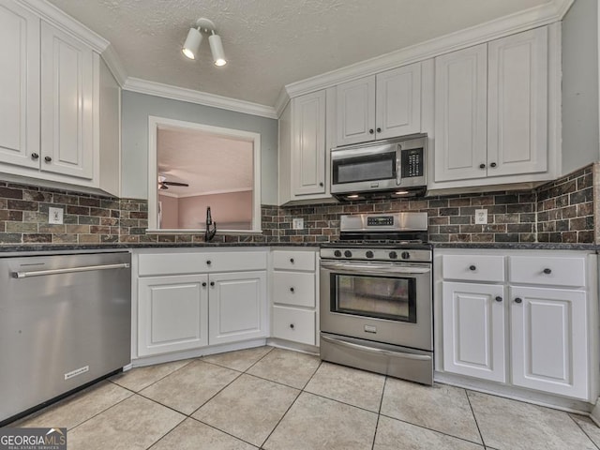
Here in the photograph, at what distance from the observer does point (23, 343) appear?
4.41 ft

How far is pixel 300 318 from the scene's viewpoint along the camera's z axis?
219cm

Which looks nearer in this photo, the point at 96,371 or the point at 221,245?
the point at 96,371

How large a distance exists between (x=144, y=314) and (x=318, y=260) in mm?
1308

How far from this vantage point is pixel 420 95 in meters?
1.97

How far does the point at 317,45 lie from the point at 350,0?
1.32 ft

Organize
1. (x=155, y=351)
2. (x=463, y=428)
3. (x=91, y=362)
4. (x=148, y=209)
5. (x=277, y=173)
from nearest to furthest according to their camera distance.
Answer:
(x=463, y=428) < (x=91, y=362) < (x=155, y=351) < (x=148, y=209) < (x=277, y=173)

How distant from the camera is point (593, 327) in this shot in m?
1.34

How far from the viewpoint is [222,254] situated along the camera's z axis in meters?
2.17

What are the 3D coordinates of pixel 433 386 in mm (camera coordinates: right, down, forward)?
(819, 991, 1673)

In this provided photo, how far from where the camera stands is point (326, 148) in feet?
7.57

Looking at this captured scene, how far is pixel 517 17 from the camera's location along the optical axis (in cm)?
167

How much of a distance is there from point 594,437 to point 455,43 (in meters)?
2.29

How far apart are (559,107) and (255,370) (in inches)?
99.8

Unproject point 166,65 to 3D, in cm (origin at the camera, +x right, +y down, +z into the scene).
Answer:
(-103, -123, 210)

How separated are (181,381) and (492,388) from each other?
1885mm

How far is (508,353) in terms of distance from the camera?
152 centimetres

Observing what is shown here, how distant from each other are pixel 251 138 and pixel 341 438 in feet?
8.11

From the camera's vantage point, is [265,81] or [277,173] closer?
[265,81]

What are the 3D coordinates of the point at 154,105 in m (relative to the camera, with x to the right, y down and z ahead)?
(-1.27, -1.04, 2.37)

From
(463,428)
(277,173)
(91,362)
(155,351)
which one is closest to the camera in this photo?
(463,428)

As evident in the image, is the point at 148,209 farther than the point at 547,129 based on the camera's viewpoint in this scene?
Yes

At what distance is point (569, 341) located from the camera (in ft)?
4.54
